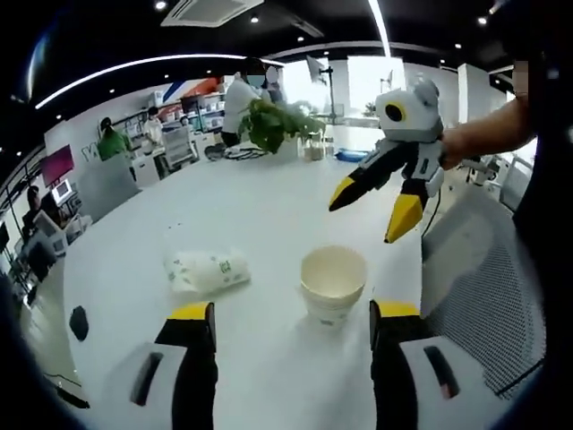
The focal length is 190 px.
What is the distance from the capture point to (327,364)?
0.601 feet

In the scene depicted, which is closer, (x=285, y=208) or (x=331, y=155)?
(x=285, y=208)

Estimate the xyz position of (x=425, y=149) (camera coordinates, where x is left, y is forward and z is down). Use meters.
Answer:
(-0.154, 0.168, -0.075)

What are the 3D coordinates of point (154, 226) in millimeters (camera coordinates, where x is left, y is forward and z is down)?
(436, 488, 36)

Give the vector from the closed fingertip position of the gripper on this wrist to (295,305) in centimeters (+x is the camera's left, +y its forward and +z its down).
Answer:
(-0.8, 14.3, 8.7)

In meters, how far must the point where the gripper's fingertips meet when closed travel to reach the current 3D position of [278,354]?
0.154

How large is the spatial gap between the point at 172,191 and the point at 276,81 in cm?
190.0

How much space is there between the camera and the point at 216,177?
2.548 ft

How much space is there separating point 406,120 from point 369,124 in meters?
3.525

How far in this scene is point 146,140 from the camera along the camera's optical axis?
349.8cm

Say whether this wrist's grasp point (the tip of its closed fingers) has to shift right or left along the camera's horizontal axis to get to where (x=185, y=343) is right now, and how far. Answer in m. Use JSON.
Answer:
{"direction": "left", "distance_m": 0.042}

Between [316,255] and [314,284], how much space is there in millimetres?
33

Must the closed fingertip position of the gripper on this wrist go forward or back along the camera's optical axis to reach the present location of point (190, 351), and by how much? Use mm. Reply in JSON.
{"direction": "back", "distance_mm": 71}

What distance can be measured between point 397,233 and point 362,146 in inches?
40.63

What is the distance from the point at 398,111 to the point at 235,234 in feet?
1.305

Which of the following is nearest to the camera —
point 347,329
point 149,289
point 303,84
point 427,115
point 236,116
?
point 427,115

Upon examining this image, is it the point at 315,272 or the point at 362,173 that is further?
the point at 362,173

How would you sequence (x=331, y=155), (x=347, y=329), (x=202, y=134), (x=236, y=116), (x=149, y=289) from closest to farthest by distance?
(x=347, y=329) < (x=149, y=289) < (x=331, y=155) < (x=236, y=116) < (x=202, y=134)

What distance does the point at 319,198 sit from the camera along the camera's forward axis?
0.536 m

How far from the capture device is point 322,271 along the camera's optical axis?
20.9 centimetres

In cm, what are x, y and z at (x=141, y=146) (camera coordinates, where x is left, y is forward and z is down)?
(376.9, 343.6, -172.2)

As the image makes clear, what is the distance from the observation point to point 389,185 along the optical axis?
57.1cm

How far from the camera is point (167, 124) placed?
3.814 meters

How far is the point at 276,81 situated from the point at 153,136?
2810mm

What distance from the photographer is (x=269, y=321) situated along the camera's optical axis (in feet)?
0.807

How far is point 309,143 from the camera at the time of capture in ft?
2.736

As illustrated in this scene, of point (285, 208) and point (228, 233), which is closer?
point (228, 233)
